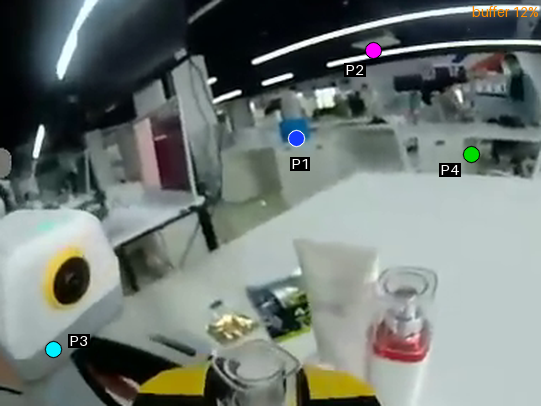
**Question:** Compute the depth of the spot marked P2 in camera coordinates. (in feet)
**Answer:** 15.2

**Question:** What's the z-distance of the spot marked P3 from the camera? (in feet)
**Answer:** 0.3

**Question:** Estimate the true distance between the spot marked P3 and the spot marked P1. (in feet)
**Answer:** 10.6

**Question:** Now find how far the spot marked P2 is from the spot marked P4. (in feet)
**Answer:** 11.3

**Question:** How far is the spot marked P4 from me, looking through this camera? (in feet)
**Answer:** 6.8

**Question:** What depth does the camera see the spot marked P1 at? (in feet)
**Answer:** 10.5

